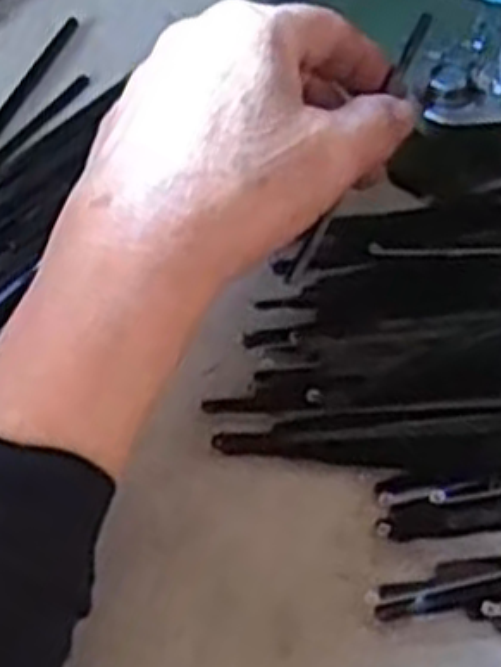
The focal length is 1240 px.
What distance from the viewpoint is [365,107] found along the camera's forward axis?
36.3 cm

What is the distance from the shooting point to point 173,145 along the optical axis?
0.31m

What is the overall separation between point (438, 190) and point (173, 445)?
13.2 cm

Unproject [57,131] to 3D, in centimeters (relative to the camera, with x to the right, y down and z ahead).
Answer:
(-6.9, -7.2, 43.7)

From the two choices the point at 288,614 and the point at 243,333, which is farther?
the point at 243,333

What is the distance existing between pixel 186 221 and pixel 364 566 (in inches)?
4.33

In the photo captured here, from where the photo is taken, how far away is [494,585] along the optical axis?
1.127 feet

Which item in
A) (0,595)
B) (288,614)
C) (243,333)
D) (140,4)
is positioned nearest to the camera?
(0,595)

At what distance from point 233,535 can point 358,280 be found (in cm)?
8.8

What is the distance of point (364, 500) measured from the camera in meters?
0.36

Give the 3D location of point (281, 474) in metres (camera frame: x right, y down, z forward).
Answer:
(0.008, 0.039, 0.361)

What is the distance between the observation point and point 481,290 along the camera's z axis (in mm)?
380

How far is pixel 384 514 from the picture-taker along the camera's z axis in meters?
0.36

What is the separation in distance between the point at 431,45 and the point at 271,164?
13.6cm

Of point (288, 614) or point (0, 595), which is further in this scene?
point (288, 614)

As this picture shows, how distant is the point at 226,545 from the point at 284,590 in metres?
0.02

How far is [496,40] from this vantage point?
0.43 metres

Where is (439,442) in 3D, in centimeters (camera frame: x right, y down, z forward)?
(5.3, 3.0, 36.2)

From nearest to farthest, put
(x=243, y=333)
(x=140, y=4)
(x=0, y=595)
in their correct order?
1. (x=0, y=595)
2. (x=243, y=333)
3. (x=140, y=4)

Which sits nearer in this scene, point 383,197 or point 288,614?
point 288,614

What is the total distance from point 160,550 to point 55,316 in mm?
85

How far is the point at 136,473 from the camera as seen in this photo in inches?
14.30

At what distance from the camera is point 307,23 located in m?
0.36
